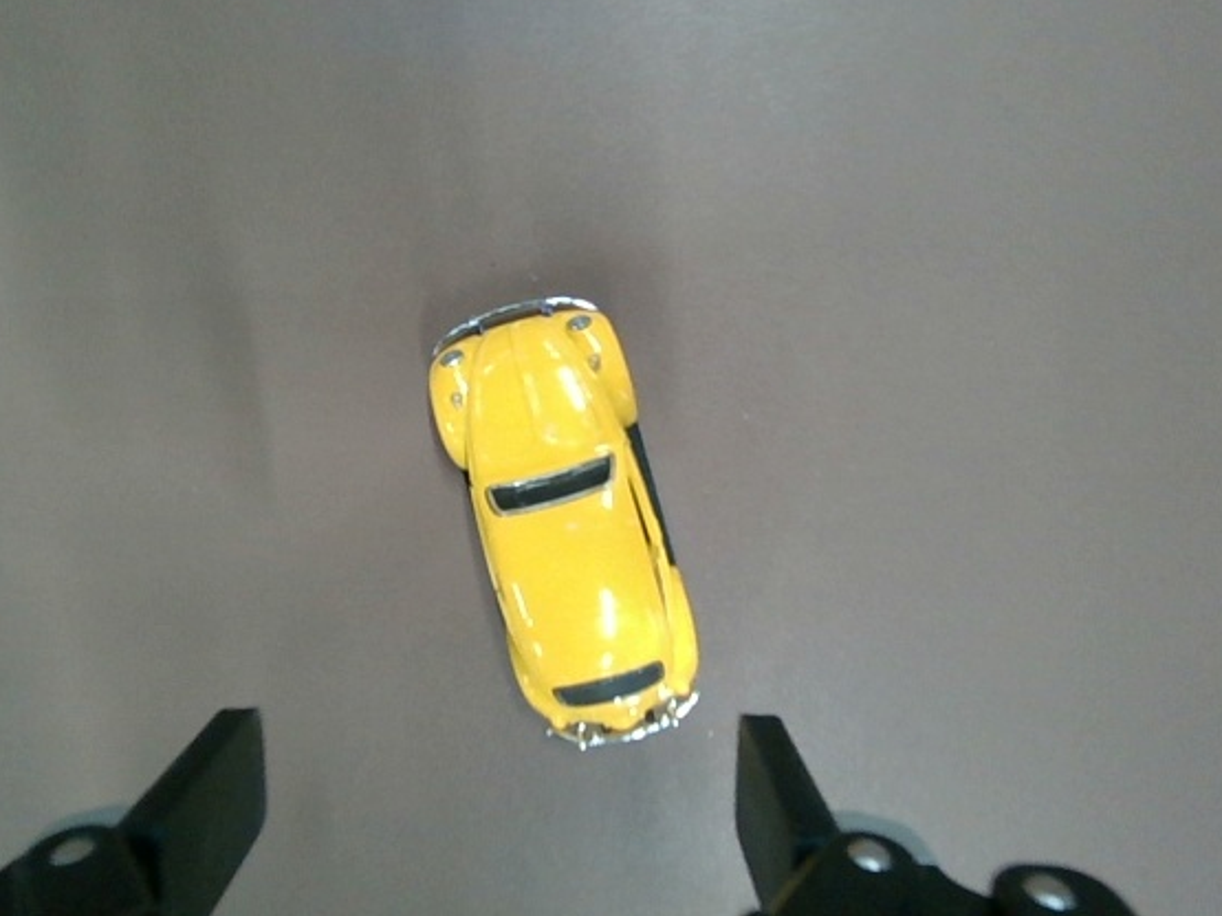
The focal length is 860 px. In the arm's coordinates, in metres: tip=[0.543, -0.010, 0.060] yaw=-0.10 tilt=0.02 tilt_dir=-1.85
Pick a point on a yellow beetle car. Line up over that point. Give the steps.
Yellow beetle car: at (569, 551)
Where the gripper would land: (517, 665)
Error right in the image ≈ 0.012 m
Error up in the image ≈ 0.027 m
Image right, in the arm's axes = (cos(yaw), sin(yaw)) = (cos(-0.10), sin(-0.10)) = (0.995, -0.100)
Image up, in the arm's axes = (-sin(yaw), cos(yaw)) = (0.100, 0.995)
Move = error right × image right + error up × image up = 0.012 × (0.995, -0.100) + 0.027 × (0.100, 0.995) = (0.015, 0.026) m
Target = tip + move = (0.543, -0.010) + (0.015, 0.026) = (0.558, 0.016) m
Distance to move = √(0.015² + 0.026²) = 0.030 m
Lined up already (within 0.02 m)? 0.030 ≥ 0.02, so no
